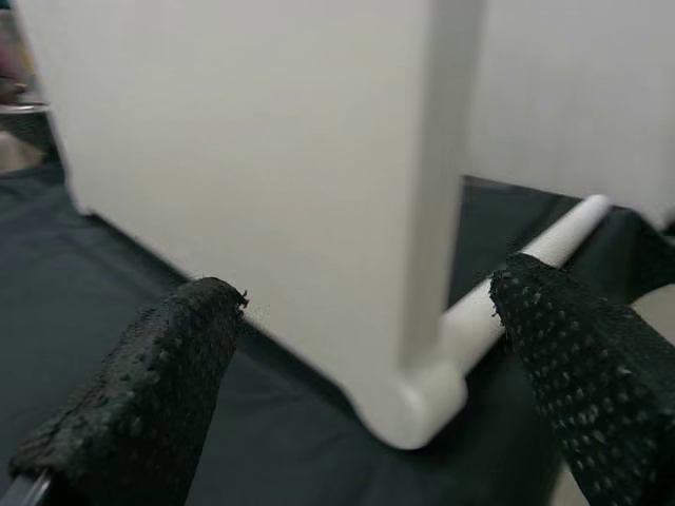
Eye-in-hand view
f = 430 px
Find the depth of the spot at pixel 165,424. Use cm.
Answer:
Depth: 6.5 cm.
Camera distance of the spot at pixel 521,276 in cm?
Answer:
It's 9.3 cm away.
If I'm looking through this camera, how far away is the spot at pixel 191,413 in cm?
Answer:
It's 7.4 cm away.
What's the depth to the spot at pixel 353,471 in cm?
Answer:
Around 24.5 cm.
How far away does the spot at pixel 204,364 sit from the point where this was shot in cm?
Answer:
It's about 8.0 cm away.
